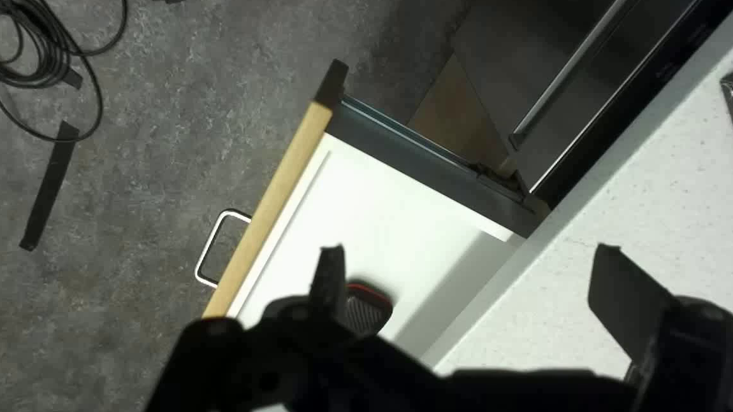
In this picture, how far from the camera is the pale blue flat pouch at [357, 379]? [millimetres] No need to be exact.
Not in view
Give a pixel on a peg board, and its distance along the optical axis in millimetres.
Not in view
Kindly provide the distance between the point at [67, 395] and the point at [224, 190]. [millimetres] No need to be exact.
1187
Could you estimate how far the point at [600, 50] is from the camera? [millimetres] No need to be exact.
405
does the bar handle at [210, 242] exceed 1000 mm in distance from the camera
True or false?
False
